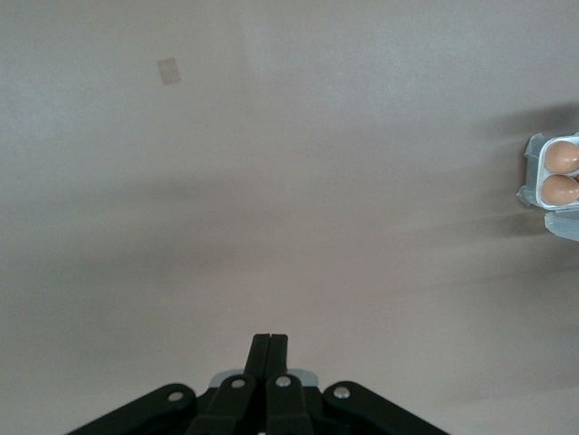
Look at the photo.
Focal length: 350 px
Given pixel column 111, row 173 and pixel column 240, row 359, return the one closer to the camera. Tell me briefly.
Should be pixel column 111, row 173.
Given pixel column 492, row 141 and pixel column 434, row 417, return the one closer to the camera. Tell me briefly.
Should be pixel column 492, row 141.
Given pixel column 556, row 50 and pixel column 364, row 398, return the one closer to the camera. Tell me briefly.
Should be pixel column 364, row 398.
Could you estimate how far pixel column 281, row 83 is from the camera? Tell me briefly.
Approximately 45.5 cm.
